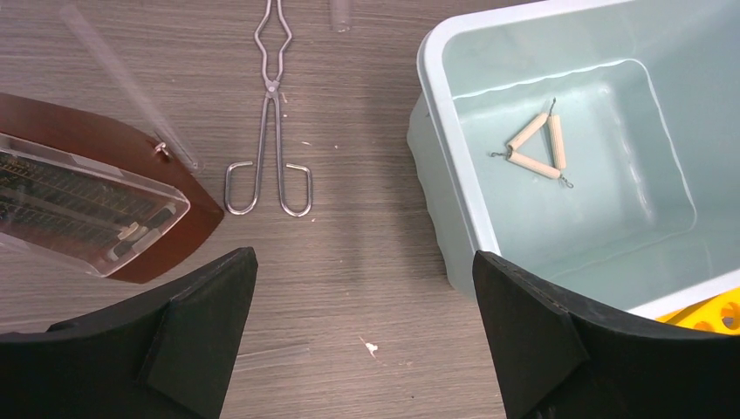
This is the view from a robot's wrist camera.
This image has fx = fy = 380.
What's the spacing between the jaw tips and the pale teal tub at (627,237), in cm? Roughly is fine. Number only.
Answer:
36
